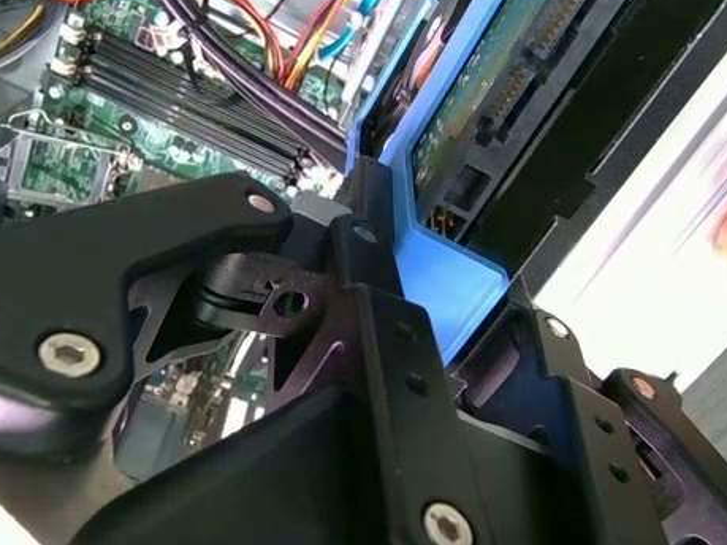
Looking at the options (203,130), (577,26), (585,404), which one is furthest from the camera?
(203,130)

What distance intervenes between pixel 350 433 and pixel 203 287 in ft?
0.13

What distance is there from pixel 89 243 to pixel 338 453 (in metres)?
0.04

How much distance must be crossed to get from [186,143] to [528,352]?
31.6 cm

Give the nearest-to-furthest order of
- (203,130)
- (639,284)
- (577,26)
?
(577,26) → (203,130) → (639,284)

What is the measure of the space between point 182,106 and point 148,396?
0.666 ft

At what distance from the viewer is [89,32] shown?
0.35m

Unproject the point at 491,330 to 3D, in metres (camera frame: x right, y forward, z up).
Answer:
(0.027, 0.130, -0.012)

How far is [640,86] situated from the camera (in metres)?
0.12

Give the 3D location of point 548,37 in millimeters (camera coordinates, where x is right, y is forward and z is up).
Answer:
(36, 119, 46)

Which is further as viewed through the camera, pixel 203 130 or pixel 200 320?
pixel 203 130

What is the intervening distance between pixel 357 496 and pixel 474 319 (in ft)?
0.22

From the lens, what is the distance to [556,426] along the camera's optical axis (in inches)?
3.74

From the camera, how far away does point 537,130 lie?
0.419ft

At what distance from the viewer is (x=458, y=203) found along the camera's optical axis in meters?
0.14

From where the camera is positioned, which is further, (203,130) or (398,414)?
(203,130)

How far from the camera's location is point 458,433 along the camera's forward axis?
7.7 cm

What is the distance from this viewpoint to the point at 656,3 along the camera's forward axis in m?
0.11

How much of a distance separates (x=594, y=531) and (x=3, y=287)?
0.07 m

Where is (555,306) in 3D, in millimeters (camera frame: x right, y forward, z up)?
(144, 468, -25)

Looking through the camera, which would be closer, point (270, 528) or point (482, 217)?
point (270, 528)

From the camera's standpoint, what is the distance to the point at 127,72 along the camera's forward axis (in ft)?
1.17

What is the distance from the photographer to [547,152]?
0.424ft
